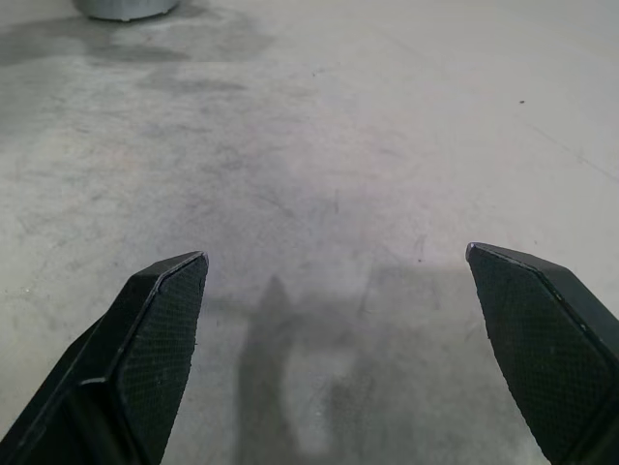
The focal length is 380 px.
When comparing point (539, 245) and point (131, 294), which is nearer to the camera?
point (131, 294)

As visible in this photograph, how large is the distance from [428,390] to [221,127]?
0.19 m

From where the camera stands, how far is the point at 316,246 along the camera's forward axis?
0.18 metres

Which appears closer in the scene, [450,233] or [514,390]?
[514,390]

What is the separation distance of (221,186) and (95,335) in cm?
14.6

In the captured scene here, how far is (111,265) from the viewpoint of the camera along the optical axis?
166mm

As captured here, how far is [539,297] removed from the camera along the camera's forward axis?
72mm

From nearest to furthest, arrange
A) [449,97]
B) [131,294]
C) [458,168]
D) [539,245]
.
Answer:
[131,294] < [539,245] < [458,168] < [449,97]

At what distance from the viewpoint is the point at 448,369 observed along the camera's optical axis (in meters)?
0.14

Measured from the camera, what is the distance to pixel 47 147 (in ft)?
0.72

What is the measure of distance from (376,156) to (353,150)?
0.01 meters

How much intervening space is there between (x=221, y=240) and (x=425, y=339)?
3.85 inches

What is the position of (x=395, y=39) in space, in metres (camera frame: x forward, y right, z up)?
(0.342, 0.081, 0.174)

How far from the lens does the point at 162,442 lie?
7.1cm

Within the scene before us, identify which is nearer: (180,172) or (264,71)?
(180,172)

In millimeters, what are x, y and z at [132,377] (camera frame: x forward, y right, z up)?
(61, -28, -24)

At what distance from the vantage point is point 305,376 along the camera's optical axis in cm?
13.7

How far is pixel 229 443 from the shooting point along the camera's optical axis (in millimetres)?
120

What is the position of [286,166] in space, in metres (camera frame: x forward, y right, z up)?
(0.216, -0.011, 0.037)

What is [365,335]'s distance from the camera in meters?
0.15

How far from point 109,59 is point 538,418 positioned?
340 mm

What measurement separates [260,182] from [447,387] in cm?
13.1

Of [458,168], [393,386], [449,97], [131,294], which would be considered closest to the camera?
[131,294]
